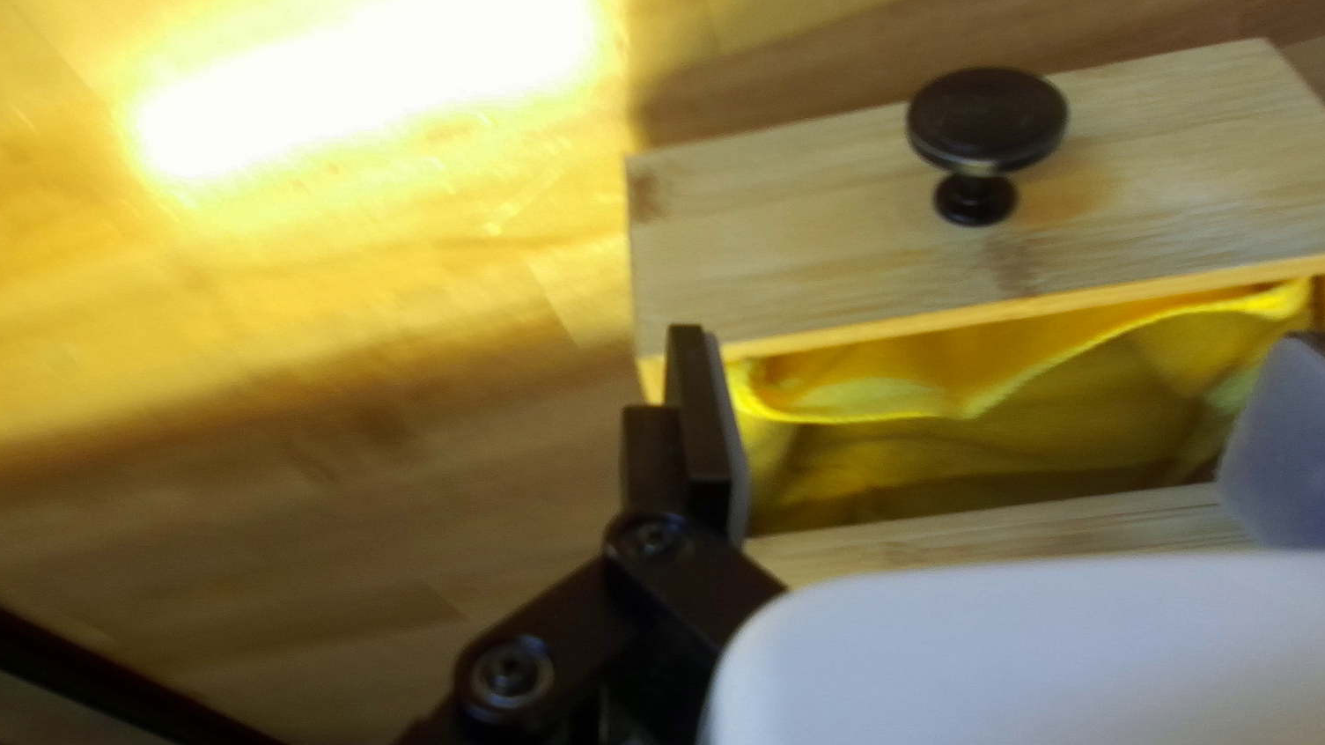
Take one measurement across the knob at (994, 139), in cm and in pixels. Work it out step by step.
Physical size ≈ 2.8 cm
Edges: (931, 164), (1067, 111)
Size in pixels = √((1067 − 931)² + (164 − 111)²) = 146 px
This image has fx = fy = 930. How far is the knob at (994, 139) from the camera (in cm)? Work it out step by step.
Distance = focal length × physical size / size in pixels = 930 × 2.8 / 146 = 17.8 cm
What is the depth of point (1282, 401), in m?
0.13
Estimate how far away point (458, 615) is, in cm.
48.1
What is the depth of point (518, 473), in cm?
38.0
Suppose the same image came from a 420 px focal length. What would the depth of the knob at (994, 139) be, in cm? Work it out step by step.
Distance = focal length × physical size / size in pixels = 420 × 2.8 / 146 = 8.1 cm
